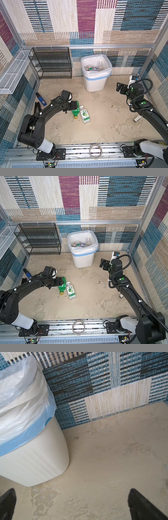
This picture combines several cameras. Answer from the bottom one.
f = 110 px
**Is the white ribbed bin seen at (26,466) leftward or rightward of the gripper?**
left

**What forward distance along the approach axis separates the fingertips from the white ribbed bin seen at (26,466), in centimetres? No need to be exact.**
17

